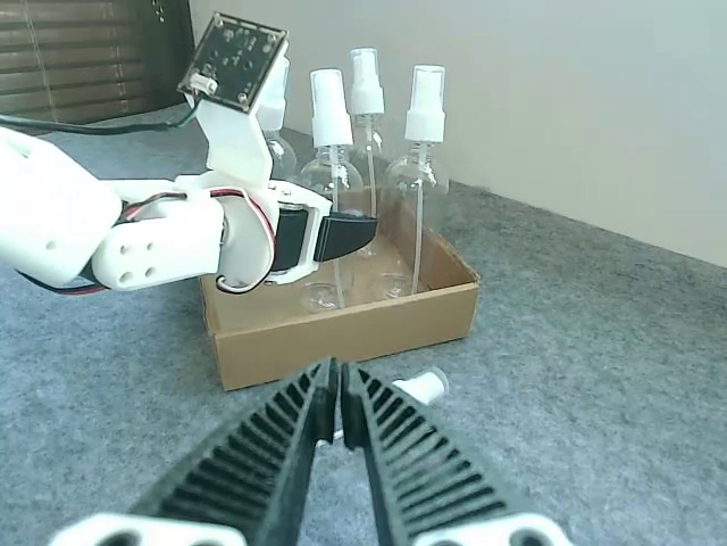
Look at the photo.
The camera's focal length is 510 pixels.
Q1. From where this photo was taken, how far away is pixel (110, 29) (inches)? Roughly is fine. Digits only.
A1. 26

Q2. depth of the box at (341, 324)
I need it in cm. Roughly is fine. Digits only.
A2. 27

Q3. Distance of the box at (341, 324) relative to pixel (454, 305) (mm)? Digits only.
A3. 70

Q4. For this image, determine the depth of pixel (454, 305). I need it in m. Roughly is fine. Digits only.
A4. 0.30

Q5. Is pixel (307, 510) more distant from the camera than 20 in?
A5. no

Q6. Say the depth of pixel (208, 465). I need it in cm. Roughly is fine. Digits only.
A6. 9

